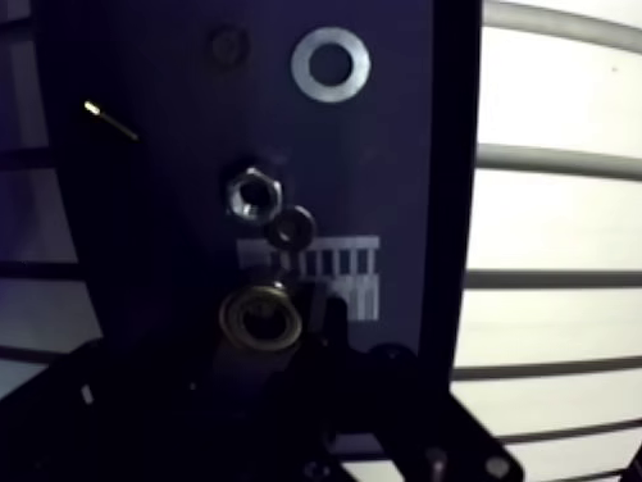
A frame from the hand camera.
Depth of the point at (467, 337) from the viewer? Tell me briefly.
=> Depth: 197 millimeters.
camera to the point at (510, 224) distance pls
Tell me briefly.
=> 174 millimeters.
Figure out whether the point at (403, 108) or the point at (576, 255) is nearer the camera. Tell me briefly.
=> The point at (403, 108) is closer to the camera.
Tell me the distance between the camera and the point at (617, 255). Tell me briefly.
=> Looks like 178 millimeters.
